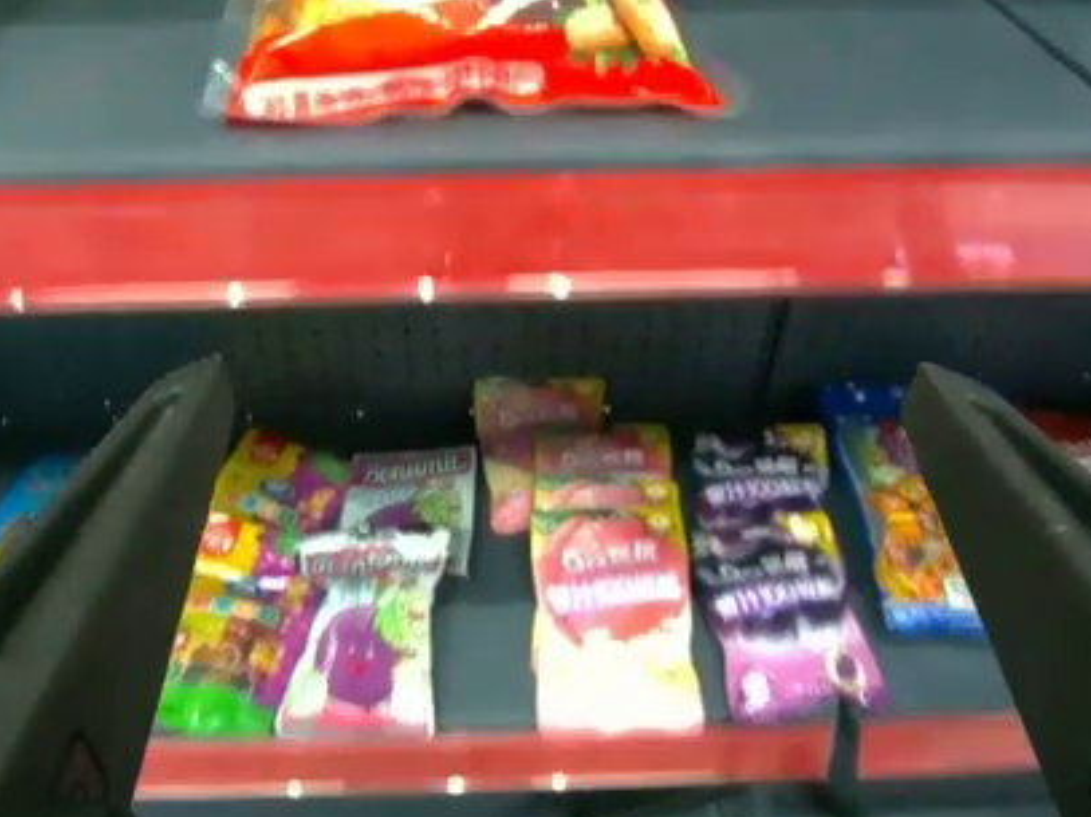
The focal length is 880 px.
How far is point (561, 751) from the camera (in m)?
0.60
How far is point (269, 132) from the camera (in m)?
0.31
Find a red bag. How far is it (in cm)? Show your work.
Location: (454, 30)
Endpoints: (226, 29), (682, 29)
Apparent span = 682 − 226 = 456 px
Physical span ≈ 17.1 cm
Depth = focal length × physical span ÷ apparent span = 880 × 17.1 ÷ 456 = 33.0 cm
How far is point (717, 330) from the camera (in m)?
0.72
